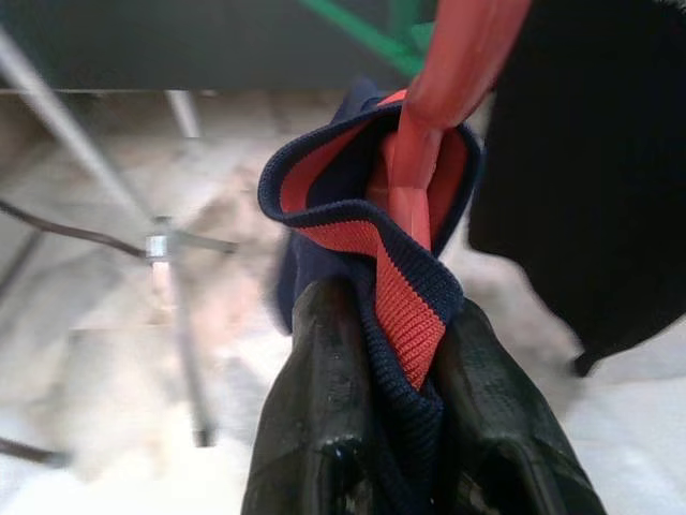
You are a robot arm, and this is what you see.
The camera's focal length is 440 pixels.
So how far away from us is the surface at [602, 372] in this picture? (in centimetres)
It's 85.1 centimetres away.
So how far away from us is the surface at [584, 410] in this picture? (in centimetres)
It's 81.1 centimetres away.
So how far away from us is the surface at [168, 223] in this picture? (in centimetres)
It's 69.3 centimetres away.
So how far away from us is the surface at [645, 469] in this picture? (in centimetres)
It's 74.6 centimetres away.
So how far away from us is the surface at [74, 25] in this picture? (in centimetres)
It's 96.3 centimetres away.
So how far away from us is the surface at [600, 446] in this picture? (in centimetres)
It's 77.1 centimetres away.
